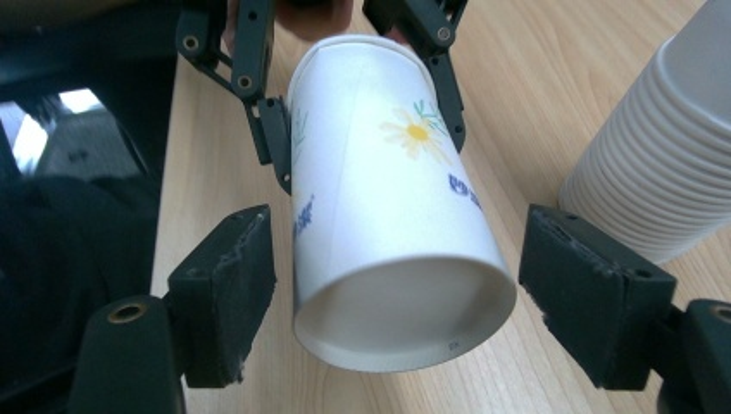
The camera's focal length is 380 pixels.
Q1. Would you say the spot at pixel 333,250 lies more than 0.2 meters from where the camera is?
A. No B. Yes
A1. A

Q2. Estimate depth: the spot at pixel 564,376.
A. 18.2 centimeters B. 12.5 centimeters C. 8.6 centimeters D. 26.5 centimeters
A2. A

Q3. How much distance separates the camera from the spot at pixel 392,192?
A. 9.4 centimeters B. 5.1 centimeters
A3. A

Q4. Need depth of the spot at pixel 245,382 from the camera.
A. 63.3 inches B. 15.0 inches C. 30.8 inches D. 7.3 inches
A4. D

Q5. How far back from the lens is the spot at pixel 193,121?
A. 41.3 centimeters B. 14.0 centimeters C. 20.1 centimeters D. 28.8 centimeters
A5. D

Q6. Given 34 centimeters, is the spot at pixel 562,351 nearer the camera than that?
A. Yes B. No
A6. A

